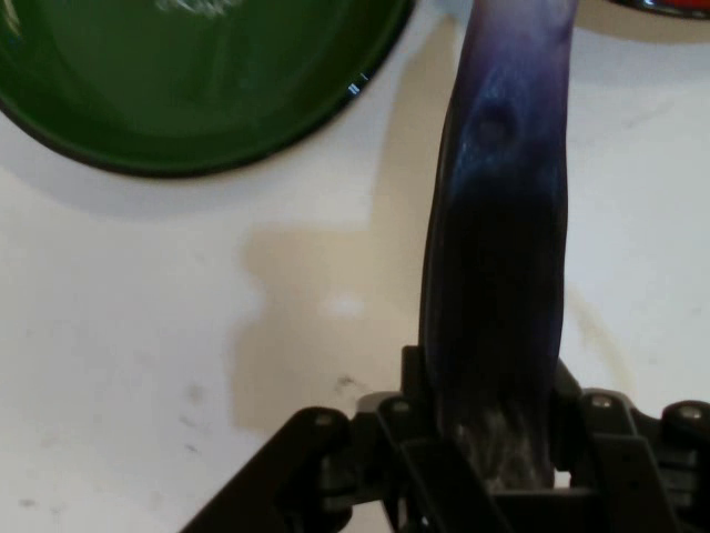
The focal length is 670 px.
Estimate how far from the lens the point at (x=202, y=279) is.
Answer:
0.319 m.
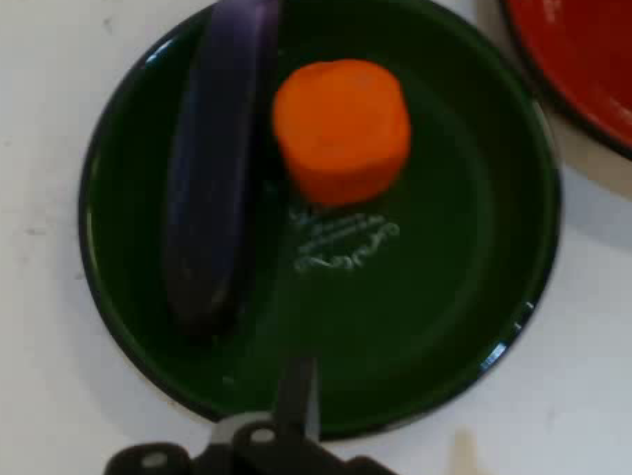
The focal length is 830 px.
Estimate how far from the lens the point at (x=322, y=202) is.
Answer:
0.396 m.
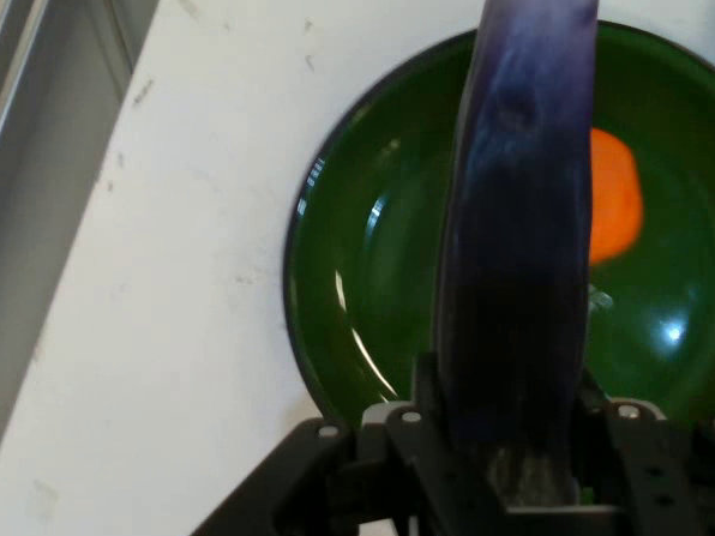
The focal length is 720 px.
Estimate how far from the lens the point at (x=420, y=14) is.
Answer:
0.365 m.
